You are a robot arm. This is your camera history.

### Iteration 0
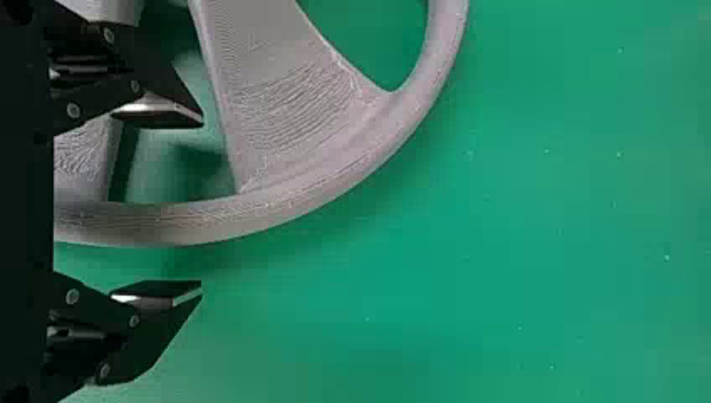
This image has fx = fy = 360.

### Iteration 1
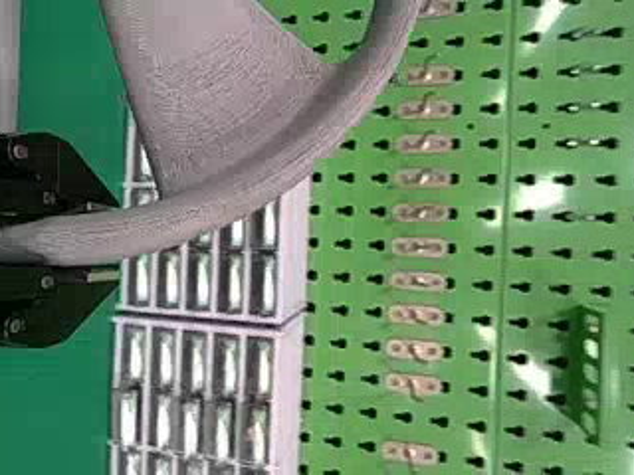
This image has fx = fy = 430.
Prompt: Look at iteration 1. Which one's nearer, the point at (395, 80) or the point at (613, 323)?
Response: the point at (613, 323)

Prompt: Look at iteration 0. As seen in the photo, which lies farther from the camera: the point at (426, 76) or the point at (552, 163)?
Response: the point at (552, 163)

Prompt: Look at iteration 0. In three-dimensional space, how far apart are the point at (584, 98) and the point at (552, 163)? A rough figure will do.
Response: 6 centimetres

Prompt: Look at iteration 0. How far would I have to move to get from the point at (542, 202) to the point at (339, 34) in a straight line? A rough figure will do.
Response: 17 centimetres

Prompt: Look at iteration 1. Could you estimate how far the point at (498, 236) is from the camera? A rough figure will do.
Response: 60 centimetres

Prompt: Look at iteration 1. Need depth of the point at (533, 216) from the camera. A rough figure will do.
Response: 59 centimetres

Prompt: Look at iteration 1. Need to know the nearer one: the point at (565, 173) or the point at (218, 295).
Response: the point at (218, 295)

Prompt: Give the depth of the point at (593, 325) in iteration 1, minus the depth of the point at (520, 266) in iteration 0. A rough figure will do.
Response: 31 centimetres

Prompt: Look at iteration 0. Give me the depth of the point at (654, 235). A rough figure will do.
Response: 27 centimetres

